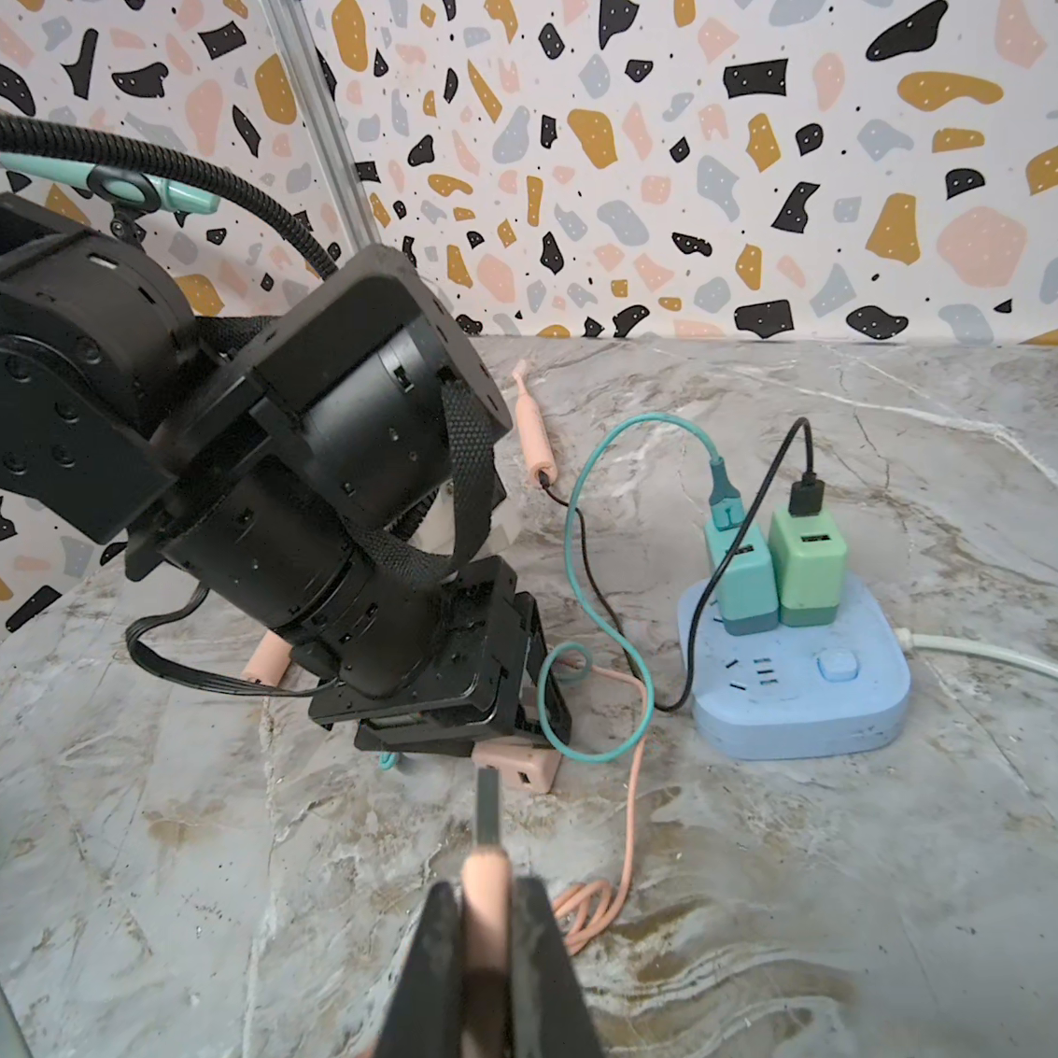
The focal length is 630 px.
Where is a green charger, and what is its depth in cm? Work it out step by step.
Position in the image: (810, 550)
Edge pixels: (798, 481), (819, 625)
Apparent size = sqrt((819 - 798)^2 + (625 - 481)^2) = 146 px
True size: about 6.7 cm
Distance from the camera = focal length * true size / apparent size = 630 * 6.7 / 146 = 28.9 cm
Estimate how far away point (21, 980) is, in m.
0.330
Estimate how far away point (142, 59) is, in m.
0.656
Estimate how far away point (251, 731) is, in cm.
41.6
